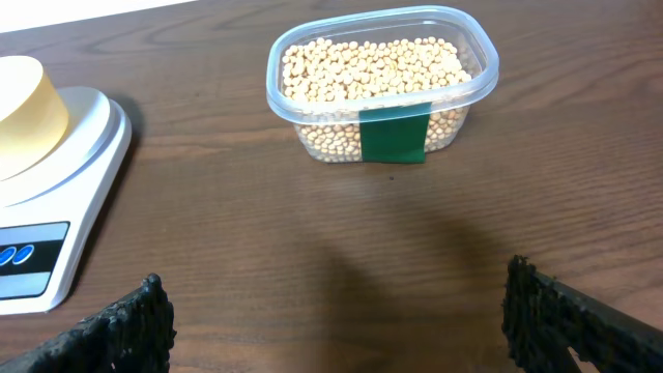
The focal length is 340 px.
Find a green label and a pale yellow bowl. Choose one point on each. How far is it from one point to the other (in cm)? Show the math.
Green label: pixel (392, 138), depth ≈ 23.9 cm
Pale yellow bowl: pixel (33, 109), depth ≈ 24.9 cm
Gap in the image plane ≈ 26.6 cm
Depth gap = 24.9 - 23.9 = 1.0 cm
Distance = √(gap in the image plane² + depth gap²) = √(26.6² + 1.0²) = 26.6 cm
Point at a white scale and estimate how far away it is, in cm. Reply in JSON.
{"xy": [54, 196], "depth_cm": 26.4}
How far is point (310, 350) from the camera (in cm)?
19.1
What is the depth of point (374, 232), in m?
0.232
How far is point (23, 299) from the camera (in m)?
0.219
